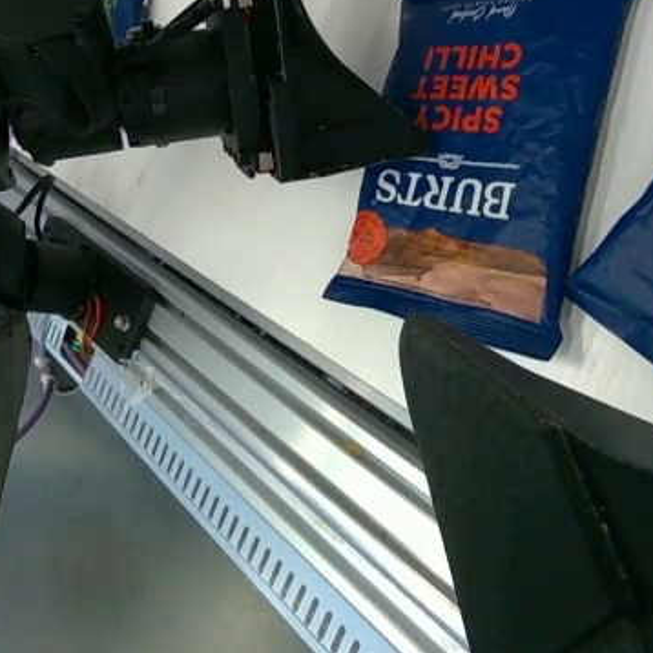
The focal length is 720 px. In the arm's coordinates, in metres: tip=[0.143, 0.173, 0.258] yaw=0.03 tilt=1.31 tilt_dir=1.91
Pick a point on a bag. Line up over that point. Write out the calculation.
Bag: pixel (502, 66)
Going straight down, the gripper lands at: (642, 381)
Offset right in the image ≈ -0.030 m
Offset up in the image ≈ 0.156 m
Image right, in the arm's axes = (cos(yaw), sin(yaw)) = (cos(0.03), sin(0.03)) = (1.000, 0.030)
Image up, in the arm's axes = (-sin(yaw), cos(yaw)) = (-0.030, 1.000)
Move = offset right * image right + offset up * image up = -0.030 * (1.000, 0.030) + 0.156 * (-0.030, 1.000) = (-0.035, 0.155) m
Target = tip + move = (0.143, 0.173) + (-0.035, 0.155) = (0.108, 0.328) m
Distance to move = sqrt((-0.035)^2 + 0.155^2) = 0.159 m
Lined up to begin with (within 0.02 m)? 0.159 >= 0.02, so no
